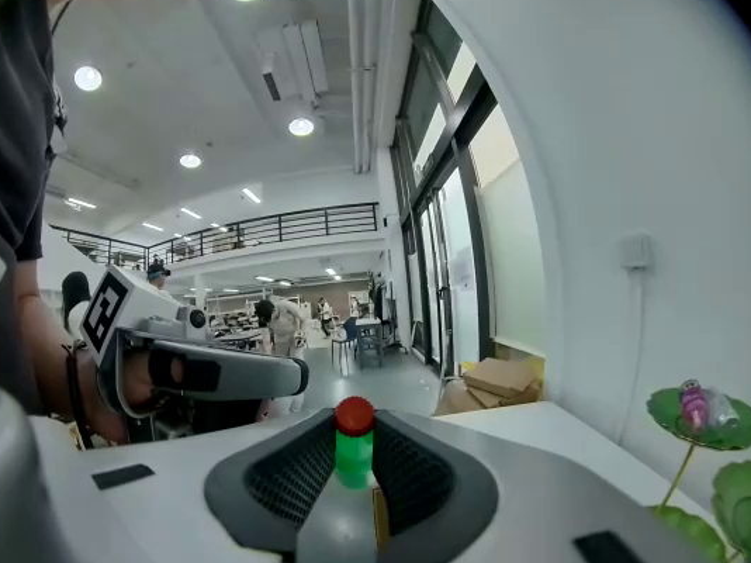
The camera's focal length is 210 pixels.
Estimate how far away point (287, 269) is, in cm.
554.4
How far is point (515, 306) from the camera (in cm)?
130.0
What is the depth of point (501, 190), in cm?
124.4
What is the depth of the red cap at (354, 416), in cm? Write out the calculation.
Real span ≈ 2.0 cm
Edge pixels: (354, 397), (354, 437)
Span in pixels = 437 − 397 = 40 px
Depth = focal length × real span ÷ span in pixels = 210 × 2.0 ÷ 40 = 10.5 cm
